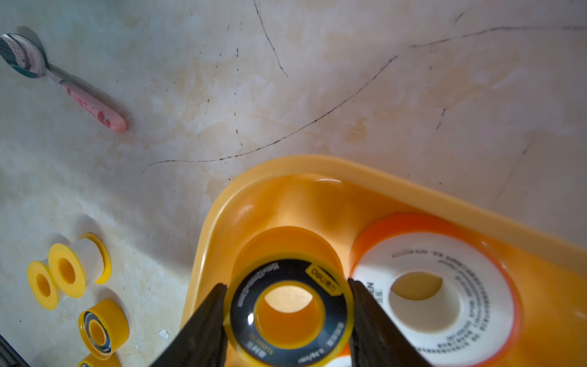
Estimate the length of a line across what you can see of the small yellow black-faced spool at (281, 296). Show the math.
True size ≈ 4.8 cm
Edge pixels: (225, 296), (352, 296)
Apparent size = 352 - 225 = 127 px
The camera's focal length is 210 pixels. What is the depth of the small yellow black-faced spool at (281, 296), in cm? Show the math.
Depth = focal length × true size / apparent size = 210 × 4.8 / 127 = 7.9 cm
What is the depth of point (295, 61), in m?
0.13
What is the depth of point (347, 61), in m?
0.12
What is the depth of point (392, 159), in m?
0.12
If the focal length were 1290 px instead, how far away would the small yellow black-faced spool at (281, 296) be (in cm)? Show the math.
Depth = focal length × true size / apparent size = 1290 × 4.8 / 127 = 48.8 cm
